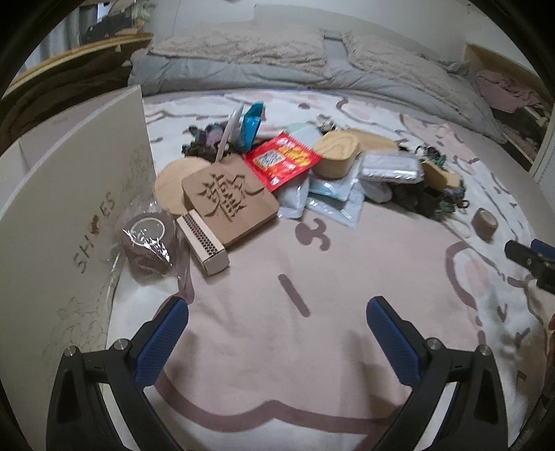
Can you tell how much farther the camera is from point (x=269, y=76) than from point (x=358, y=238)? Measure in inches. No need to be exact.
Roughly 16in farther from the camera.
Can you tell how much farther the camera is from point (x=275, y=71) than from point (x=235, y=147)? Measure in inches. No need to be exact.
Roughly 14in farther from the camera.
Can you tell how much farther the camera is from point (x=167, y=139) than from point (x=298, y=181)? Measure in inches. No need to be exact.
Roughly 4in farther from the camera.
